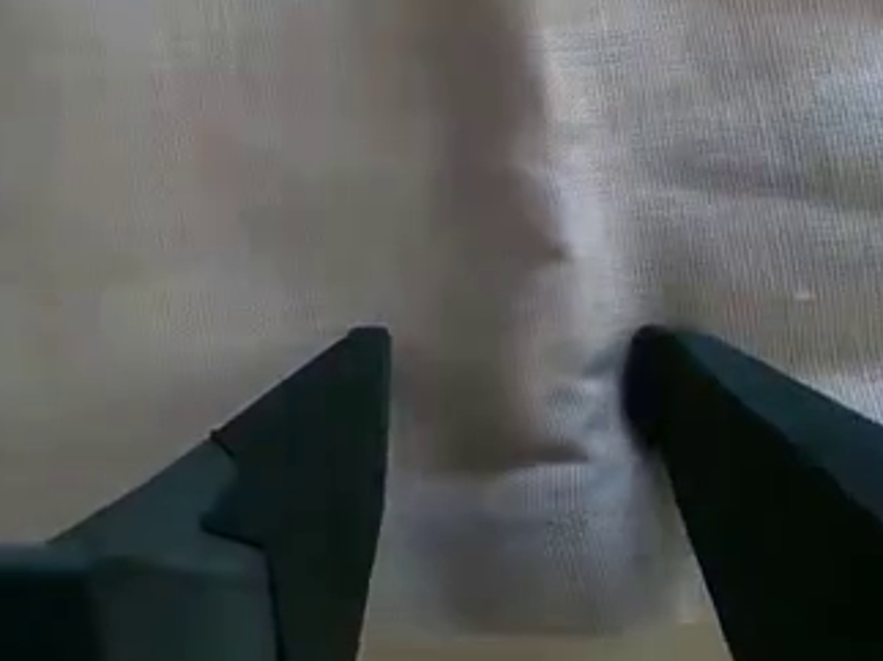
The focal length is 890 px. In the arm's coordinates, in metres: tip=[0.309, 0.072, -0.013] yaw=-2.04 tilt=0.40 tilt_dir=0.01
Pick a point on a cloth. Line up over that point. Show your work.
Cloth: pixel (507, 39)
Spot straight below the gripper: (544, 371)
Gap right in the picture ≈ -0.004 m
Gap up in the picture ≈ 0.039 m
Picture right, in the arm's axes = (cos(yaw), sin(yaw)) = (cos(-2.04), sin(-2.04)) = (-0.452, -0.892)
Picture up, in the arm's axes = (-sin(yaw), cos(yaw)) = (0.892, -0.452)
Move = gap right · picture right + gap up · picture up = -0.004 · (-0.452, -0.892) + 0.039 · (0.892, -0.452) = (0.037, -0.014) m
Target = tip + move = (0.309, 0.072) + (0.037, -0.014) = (0.346, 0.058) m
Distance to move = √(0.037² + (-0.014)²) = 0.040 m
Already lined up (within 0.02 m)? 0.040 ≥ 0.02, so no
